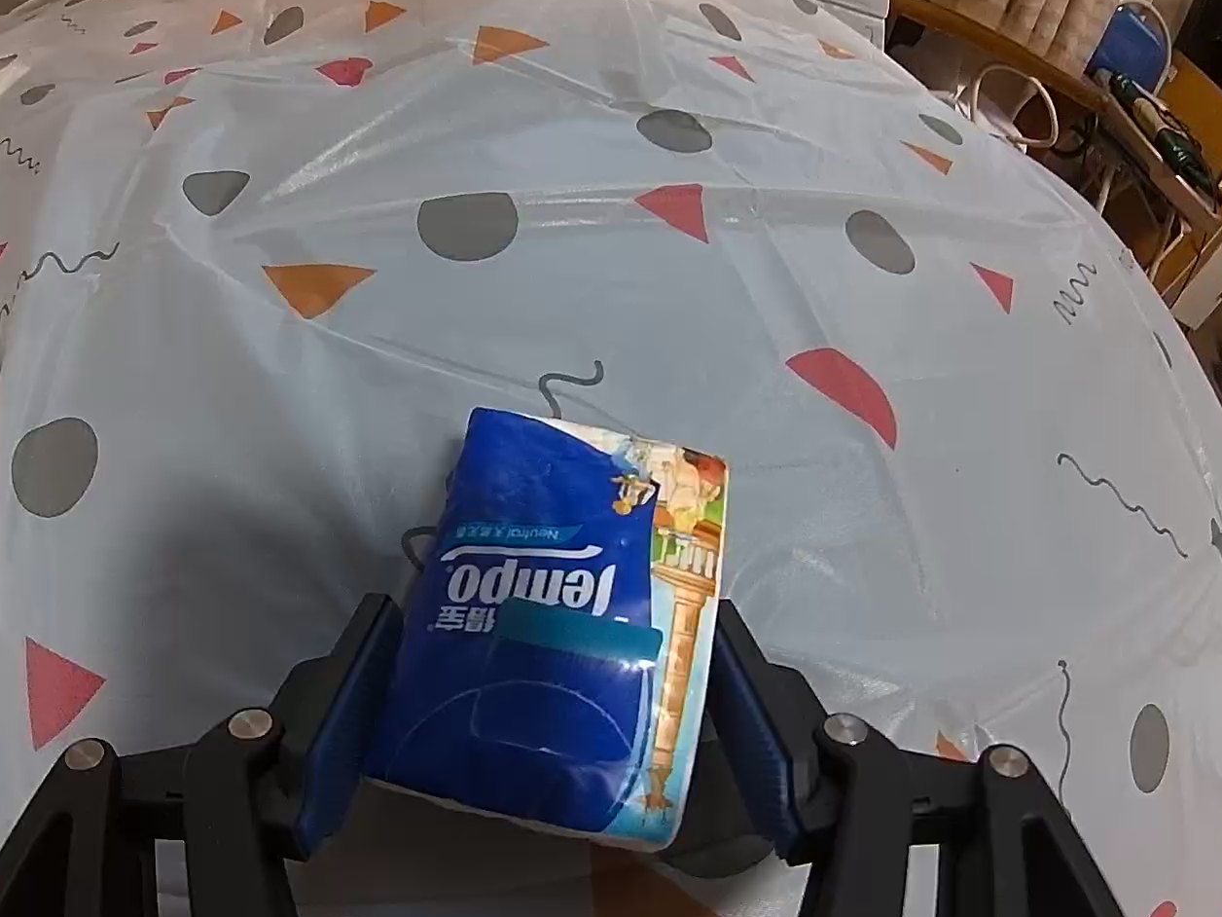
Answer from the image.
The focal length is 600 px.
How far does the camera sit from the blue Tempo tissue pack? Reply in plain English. 8.5 cm from the camera.
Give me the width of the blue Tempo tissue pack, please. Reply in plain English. 5.1 cm wide.
